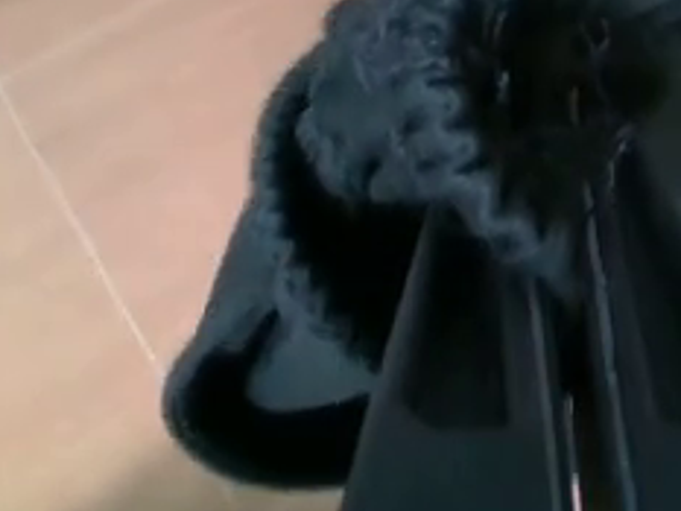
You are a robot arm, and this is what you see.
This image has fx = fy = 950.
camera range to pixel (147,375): 1.34 m
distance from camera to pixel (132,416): 1.32 m
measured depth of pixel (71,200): 1.47 m
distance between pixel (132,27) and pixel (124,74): 0.10 m
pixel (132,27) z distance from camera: 1.61 m
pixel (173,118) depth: 1.52 m
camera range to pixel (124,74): 1.57 m
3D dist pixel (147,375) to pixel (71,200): 0.31 m
